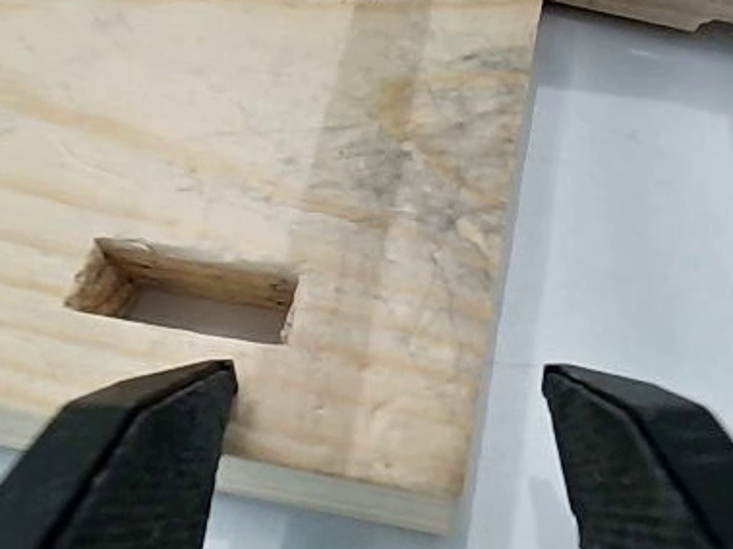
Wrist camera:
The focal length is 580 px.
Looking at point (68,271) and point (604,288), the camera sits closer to point (68,271).
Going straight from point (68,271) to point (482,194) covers 77 mm.
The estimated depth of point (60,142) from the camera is 122 mm.
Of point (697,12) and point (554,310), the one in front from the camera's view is point (554,310).
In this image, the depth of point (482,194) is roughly 115 mm.
